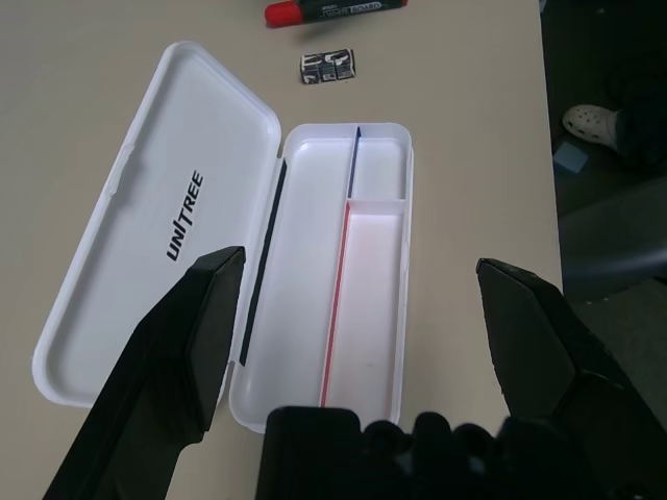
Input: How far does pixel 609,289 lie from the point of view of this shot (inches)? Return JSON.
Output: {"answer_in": 16.3}
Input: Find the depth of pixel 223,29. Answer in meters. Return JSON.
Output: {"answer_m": 0.371}
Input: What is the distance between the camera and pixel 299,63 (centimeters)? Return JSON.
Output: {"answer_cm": 33.8}
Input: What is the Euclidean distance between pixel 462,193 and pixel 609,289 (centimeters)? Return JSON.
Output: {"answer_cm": 26.2}
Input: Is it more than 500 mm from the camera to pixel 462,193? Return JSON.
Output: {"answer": false}
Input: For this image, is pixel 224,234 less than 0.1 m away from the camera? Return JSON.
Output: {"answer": false}
